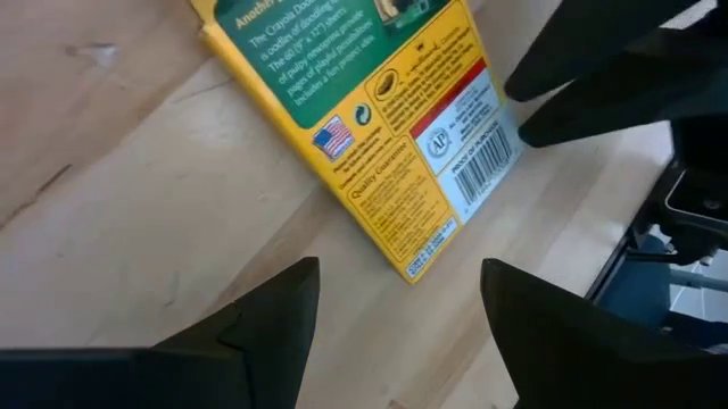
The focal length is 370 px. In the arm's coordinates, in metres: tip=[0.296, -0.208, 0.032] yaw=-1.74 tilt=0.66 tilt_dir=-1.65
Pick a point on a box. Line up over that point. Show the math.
Box: at (362, 72)
Spot straight below the gripper: (385, 263)
Gap right in the image ≈ -0.008 m
Gap up in the image ≈ 0.057 m
Image right, in the arm's axes = (cos(yaw), sin(yaw)) = (cos(-1.74), sin(-1.74)) = (-0.168, -0.986)
Image up, in the arm's axes = (-sin(yaw), cos(yaw)) = (0.986, -0.168)
Move = gap right × image right + gap up × image up = -0.008 × (-0.168, -0.986) + 0.057 × (0.986, -0.168) = (0.058, -0.002) m
Target = tip + move = (0.296, -0.208) + (0.058, -0.002) = (0.354, -0.210) m
Length of the move = √(0.058² + (-0.002)²) = 0.058 m
Lined up before moving (within 0.02 m)? 0.058 ≥ 0.02, so no
